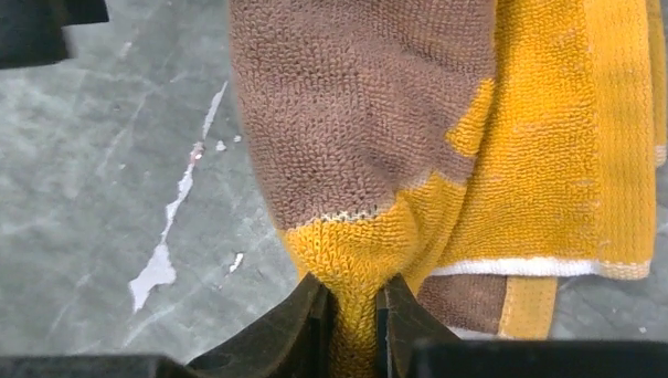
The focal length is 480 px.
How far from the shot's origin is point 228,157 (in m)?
0.196

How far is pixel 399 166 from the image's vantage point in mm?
120

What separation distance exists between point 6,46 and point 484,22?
10.5 cm

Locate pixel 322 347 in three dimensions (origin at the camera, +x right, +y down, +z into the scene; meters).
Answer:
(-0.002, 0.034, 0.100)

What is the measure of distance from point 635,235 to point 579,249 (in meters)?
0.015

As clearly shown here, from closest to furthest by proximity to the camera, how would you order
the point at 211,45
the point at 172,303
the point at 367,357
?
1. the point at 367,357
2. the point at 211,45
3. the point at 172,303

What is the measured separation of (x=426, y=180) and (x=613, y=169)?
2.09 inches

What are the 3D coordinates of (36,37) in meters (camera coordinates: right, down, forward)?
(-0.043, -0.022, 0.074)

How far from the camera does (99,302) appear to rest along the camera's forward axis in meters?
0.236

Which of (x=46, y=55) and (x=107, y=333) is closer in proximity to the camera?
(x=46, y=55)

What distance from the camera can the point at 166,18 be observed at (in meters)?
0.200

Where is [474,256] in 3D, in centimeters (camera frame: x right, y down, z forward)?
(4.4, 2.1, 14.7)

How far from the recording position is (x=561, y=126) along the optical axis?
0.131 meters

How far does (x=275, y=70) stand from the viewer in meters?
0.122

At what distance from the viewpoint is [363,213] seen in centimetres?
11.5

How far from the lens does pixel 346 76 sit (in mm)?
117

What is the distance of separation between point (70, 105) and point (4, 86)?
0.041 metres

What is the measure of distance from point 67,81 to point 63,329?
0.122 m

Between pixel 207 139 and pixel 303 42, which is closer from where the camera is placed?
pixel 303 42

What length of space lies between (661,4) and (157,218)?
20.1cm

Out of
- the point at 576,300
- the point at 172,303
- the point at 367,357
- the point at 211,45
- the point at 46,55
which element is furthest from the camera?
the point at 172,303

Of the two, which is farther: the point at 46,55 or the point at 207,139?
the point at 207,139

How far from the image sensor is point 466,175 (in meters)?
0.135
